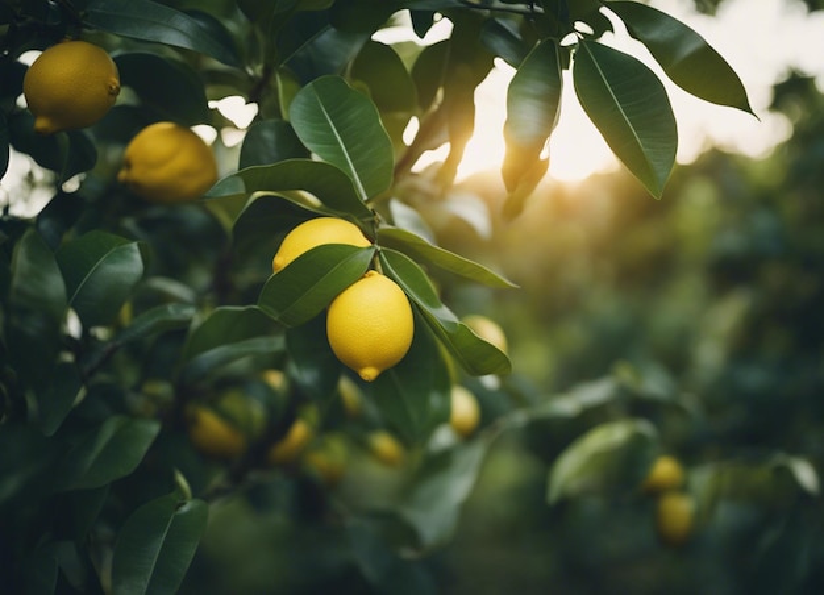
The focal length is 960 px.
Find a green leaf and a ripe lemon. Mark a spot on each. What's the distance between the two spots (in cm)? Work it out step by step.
Green leaf: pixel (300, 182), depth ≈ 70.8 cm
Ripe lemon: pixel (370, 325), depth ≈ 68.0 cm
Offset across the image ≈ 11.7 cm
Depth offset = 70.8 − 68.0 = 2.8 cm
Straight-line distance = √(offset across the image² + depth offset²) = √(11.7² + 2.8²) = 12.0 cm
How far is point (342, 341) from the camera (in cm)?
69.1
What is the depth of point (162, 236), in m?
1.041
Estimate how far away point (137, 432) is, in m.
0.795
